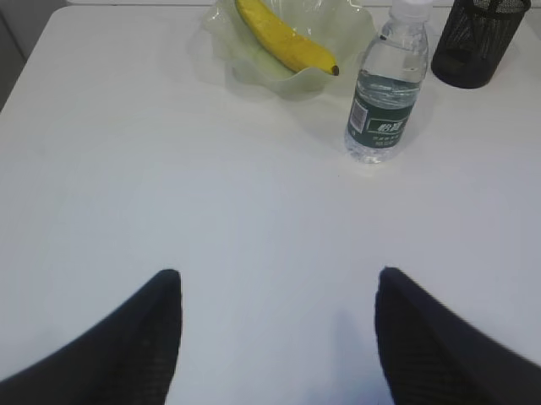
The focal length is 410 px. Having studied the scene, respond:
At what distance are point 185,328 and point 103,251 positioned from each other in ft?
0.353

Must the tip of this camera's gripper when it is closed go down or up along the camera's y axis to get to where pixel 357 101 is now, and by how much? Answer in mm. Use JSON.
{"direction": "up", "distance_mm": 117}

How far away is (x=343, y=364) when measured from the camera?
0.321m

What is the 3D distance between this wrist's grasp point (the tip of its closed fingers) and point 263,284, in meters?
0.245

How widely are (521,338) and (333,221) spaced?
179mm

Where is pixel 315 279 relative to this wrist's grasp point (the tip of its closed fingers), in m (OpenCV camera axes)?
(0.037, 0.048, 0.243)

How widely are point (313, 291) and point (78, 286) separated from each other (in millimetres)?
199

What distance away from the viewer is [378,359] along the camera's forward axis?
32.4 cm

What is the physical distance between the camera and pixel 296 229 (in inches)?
15.58

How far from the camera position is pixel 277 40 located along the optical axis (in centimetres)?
53.4

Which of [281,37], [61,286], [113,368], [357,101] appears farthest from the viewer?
[281,37]

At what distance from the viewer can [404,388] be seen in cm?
9.9

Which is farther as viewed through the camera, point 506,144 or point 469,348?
point 506,144

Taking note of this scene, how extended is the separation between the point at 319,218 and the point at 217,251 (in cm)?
10.3

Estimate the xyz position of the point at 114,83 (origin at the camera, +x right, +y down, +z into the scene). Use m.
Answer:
(-0.195, -0.131, 0.521)

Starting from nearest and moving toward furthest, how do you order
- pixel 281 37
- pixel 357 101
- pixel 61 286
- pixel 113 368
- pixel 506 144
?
pixel 113 368 → pixel 61 286 → pixel 357 101 → pixel 506 144 → pixel 281 37

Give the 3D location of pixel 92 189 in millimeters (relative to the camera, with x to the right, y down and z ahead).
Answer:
(-178, 0, 418)

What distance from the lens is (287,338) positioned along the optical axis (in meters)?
0.332

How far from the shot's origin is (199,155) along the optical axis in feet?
1.479

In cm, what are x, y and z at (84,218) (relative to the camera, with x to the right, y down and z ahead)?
(-17.7, 2.8, 39.7)

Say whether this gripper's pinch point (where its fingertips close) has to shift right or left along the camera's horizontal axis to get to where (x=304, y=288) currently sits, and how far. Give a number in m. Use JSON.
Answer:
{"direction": "right", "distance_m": 0.027}

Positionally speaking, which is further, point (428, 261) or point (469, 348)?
point (428, 261)

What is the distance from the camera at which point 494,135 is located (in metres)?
0.487

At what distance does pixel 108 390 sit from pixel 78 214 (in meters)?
0.364

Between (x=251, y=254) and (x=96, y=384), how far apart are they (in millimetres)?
312

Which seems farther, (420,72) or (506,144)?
(506,144)

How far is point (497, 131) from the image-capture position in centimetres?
49.2
